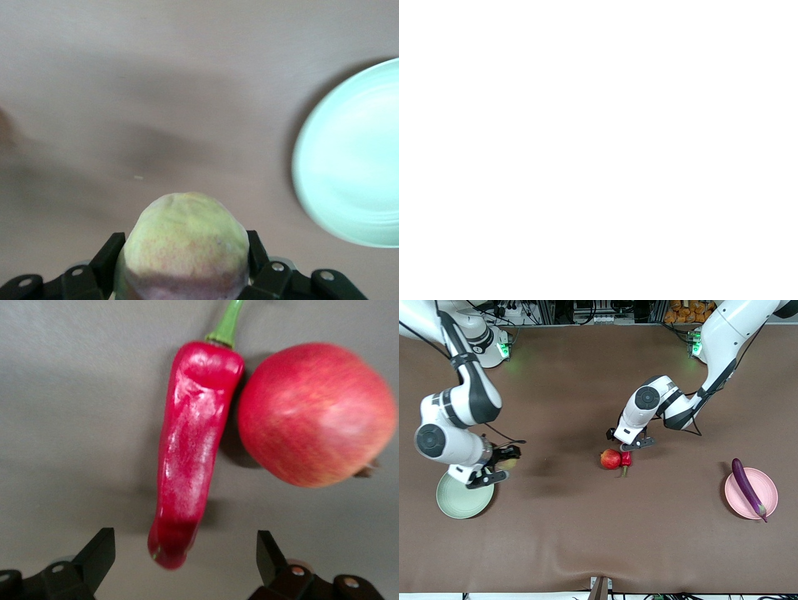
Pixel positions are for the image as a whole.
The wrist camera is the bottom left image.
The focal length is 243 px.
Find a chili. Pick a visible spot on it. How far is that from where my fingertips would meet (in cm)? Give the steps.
Where the fingertips would meet: pixel (186, 544), depth ~ 16.4 cm
Chili: pixel (189, 443), depth ~ 13.2 cm
Forward = object depth - fingertip depth = 13.2 - 16.4 = -3.2 cm
Right of the fingertips ~ 0.4 cm
Down from the fingertips ~ -6.7 cm
Total distance = sqrt(forward**2 + right**2 + down**2) = sqrt((-3.2)**2 + 0.4**2 + (-6.7)**2) = 7.4 cm
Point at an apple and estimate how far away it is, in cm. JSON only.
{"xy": [315, 415], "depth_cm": 10.5}
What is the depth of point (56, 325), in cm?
14.3
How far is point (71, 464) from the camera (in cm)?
16.6
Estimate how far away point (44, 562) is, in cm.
18.1
